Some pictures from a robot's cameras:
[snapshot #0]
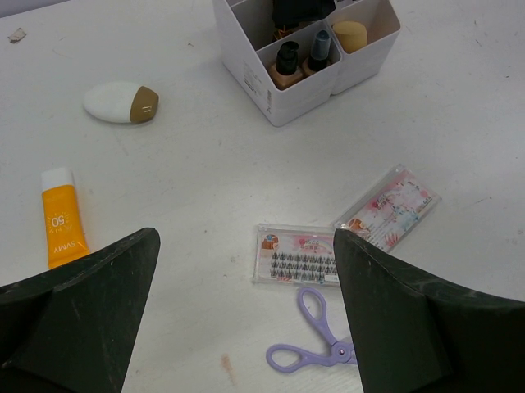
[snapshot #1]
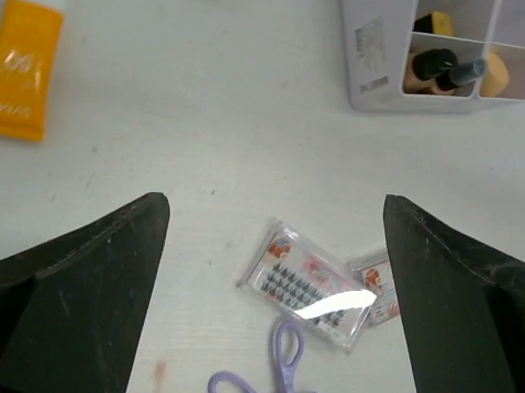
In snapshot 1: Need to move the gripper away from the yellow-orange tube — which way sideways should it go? right
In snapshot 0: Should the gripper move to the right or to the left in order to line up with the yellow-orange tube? left
